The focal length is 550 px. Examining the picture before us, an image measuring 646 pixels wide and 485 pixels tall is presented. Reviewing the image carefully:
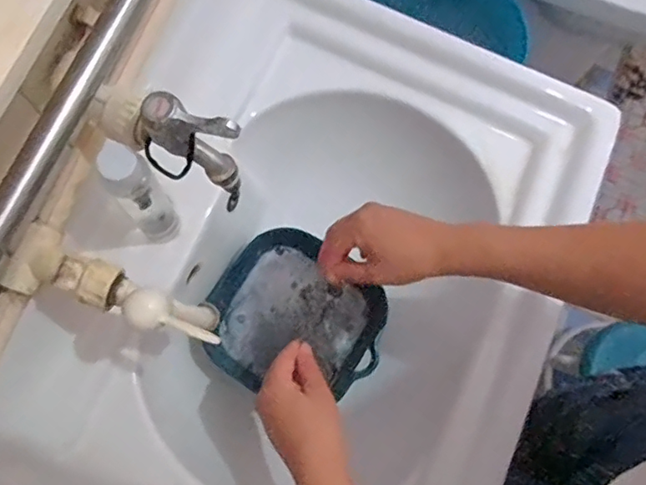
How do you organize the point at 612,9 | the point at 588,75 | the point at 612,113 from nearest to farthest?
the point at 612,113 < the point at 612,9 < the point at 588,75

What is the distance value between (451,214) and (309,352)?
244 mm

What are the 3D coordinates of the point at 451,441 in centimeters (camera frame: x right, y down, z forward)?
(13.7, 21.2, 59.2)

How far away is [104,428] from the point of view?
49.2 cm

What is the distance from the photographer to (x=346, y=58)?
0.606 metres

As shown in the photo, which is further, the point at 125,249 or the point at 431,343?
the point at 431,343

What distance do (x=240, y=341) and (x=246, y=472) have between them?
0.495 feet

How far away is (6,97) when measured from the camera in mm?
222

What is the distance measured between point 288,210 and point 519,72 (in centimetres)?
29.7

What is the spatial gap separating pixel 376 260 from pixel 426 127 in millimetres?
210

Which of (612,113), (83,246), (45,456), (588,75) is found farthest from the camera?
(588,75)

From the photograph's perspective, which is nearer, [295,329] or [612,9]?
[295,329]

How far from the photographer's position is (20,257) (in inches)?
16.08

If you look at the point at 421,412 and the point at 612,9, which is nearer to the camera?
the point at 421,412

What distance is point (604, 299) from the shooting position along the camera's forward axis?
402 millimetres

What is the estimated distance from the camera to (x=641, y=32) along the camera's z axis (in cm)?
119.3

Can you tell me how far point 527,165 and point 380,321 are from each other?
236 millimetres

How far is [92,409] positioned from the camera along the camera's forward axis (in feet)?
1.615

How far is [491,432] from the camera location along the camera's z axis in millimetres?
593

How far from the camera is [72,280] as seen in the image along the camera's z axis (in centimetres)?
40.3

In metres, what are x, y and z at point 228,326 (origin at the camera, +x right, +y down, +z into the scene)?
(-0.110, 0.098, 0.631)

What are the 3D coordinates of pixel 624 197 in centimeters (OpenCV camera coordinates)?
(79.6, -11.9, 150.0)

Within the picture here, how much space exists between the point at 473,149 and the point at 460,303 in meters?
0.172
